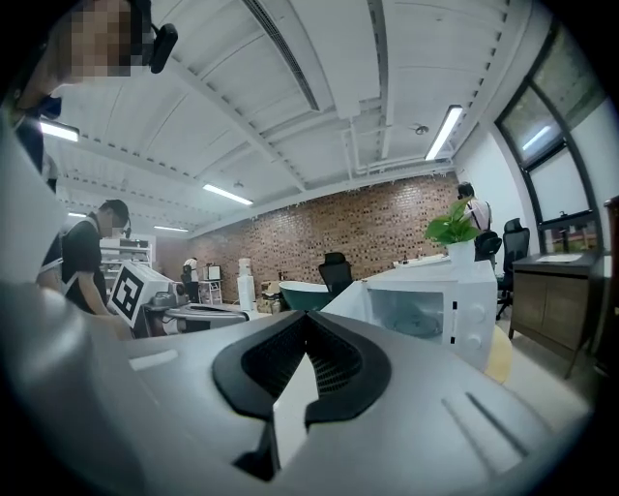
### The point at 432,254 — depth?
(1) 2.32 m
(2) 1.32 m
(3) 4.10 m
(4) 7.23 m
1

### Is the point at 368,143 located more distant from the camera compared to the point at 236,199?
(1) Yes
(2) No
2

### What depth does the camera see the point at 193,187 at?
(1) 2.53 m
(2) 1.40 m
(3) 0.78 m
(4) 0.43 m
1

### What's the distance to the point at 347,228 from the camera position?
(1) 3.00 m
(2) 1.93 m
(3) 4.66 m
1

